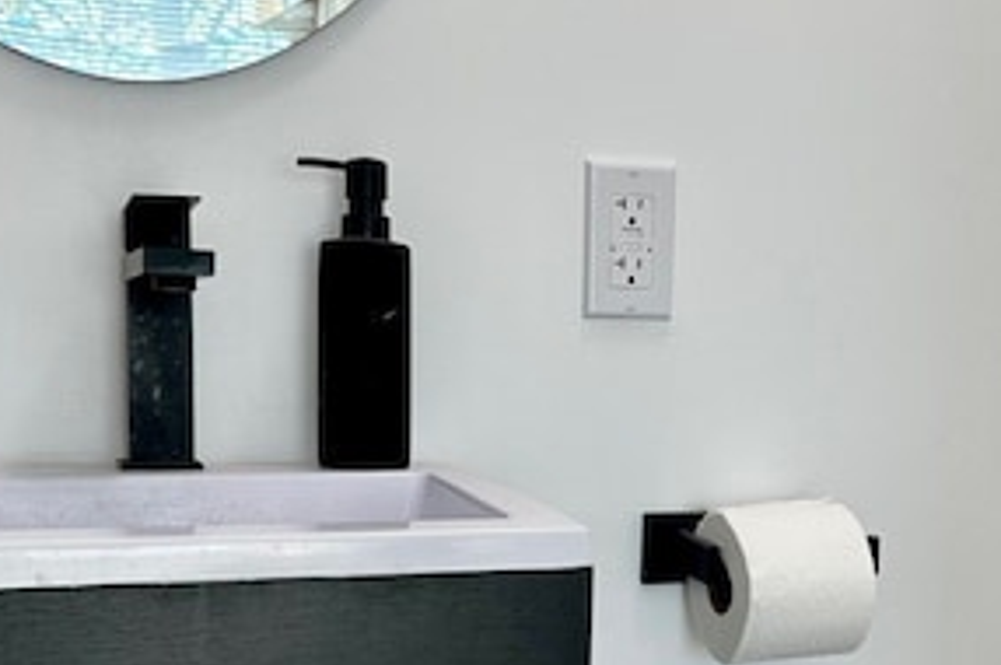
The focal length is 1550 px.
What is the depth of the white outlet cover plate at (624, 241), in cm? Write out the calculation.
Opposite edges: (628, 160), (623, 320)
Real size ≈ 13.2 cm
Size in the image = √((628 - 623)² + (320 - 160)²) = 160 px
Depth = focal length · real size / size in the image = 1550 · 13.2 / 160 = 127.9 cm
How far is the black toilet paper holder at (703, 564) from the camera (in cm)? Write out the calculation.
Opposite edges: (641, 536), (881, 568)
Real size ≈ 20.7 cm
Size in the image = √((881 - 641)² + (568 - 536)²) = 242 px
Depth = focal length · real size / size in the image = 1550 · 20.7 / 242 = 132.6 cm
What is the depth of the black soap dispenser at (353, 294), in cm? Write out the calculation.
Opposite edges: (351, 157), (371, 470)
Real size ≈ 23.9 cm
Size in the image = √((371 - 351)² + (470 - 157)²) = 314 px
Depth = focal length · real size / size in the image = 1550 · 23.9 / 314 = 118.0 cm
